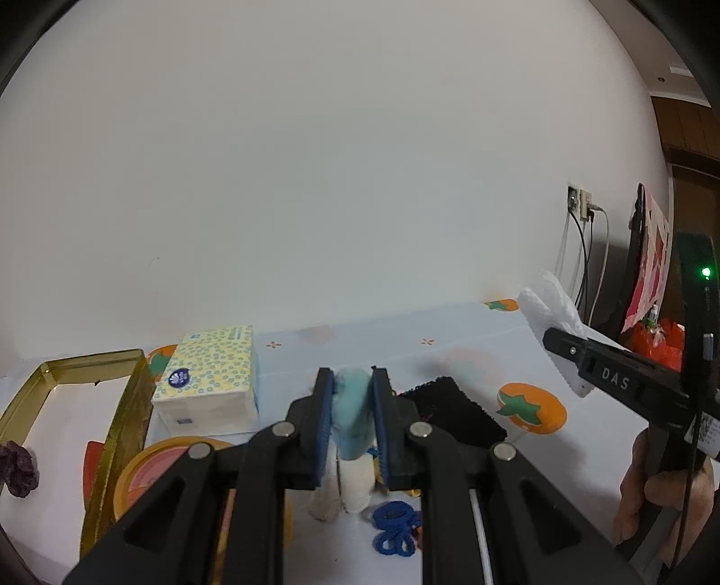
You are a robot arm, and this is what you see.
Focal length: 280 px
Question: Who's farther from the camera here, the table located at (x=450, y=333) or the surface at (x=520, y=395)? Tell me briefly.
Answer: My answer is the table located at (x=450, y=333).

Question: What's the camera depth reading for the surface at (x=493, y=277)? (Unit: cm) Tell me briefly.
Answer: That's 52.1 centimeters.

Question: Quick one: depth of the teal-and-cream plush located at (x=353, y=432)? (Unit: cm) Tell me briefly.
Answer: I'd say 10.8 centimeters.

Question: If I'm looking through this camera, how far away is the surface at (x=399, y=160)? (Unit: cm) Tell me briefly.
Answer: Depth: 37.0 centimeters.

